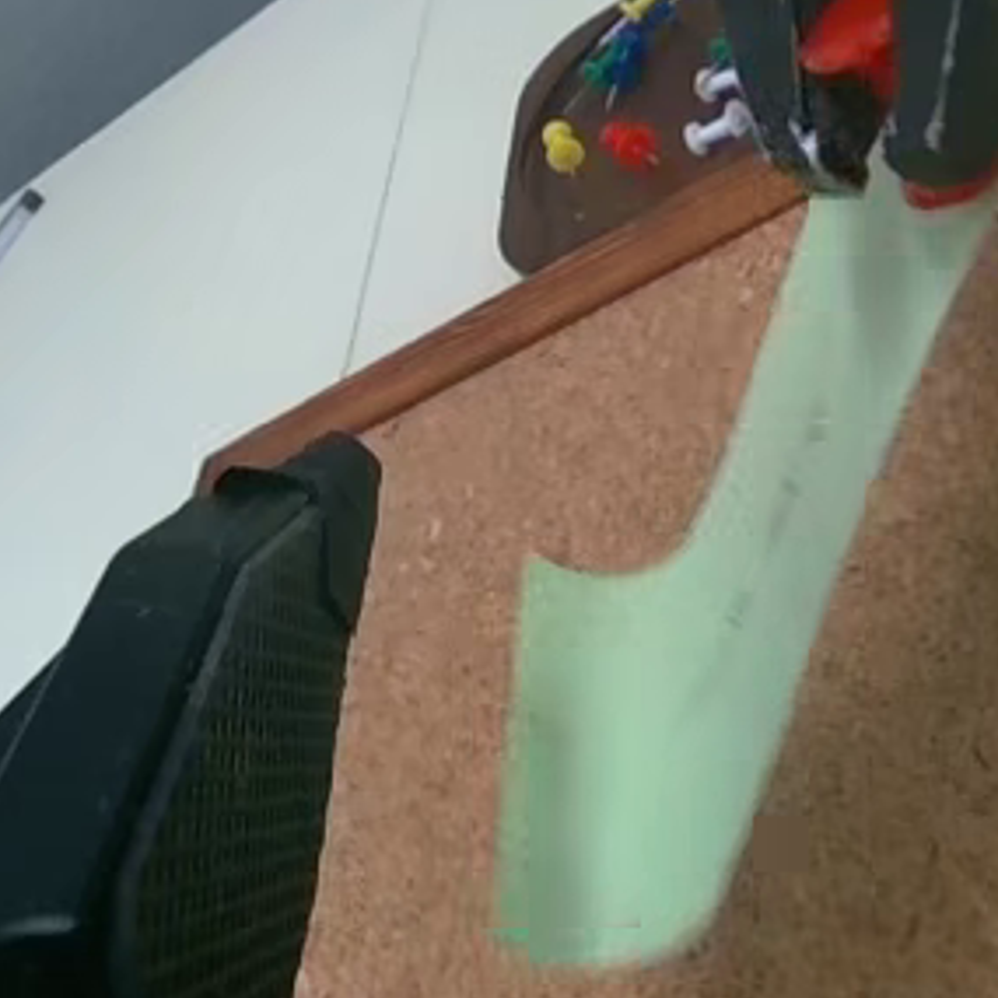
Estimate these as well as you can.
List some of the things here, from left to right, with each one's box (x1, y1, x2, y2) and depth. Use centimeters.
yellow push pin: [543, 119, 585, 175], 29.8 cm
blue push pin: [599, 32, 644, 105], 31.0 cm

